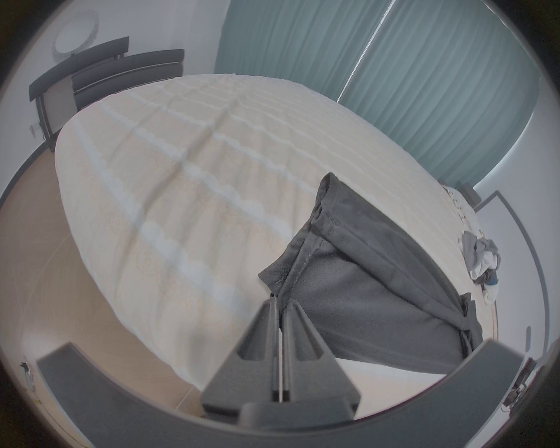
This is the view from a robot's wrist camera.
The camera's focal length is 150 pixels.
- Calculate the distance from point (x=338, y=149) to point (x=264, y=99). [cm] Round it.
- About 26 cm apart.
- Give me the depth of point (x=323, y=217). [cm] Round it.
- I'd say 14 cm.
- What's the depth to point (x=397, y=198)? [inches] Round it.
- Close to 11 in.
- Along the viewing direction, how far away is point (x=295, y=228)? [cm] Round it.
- Close to 15 cm.
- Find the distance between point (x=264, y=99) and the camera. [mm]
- I'd estimate 347 mm.
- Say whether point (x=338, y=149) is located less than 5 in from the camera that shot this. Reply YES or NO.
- NO
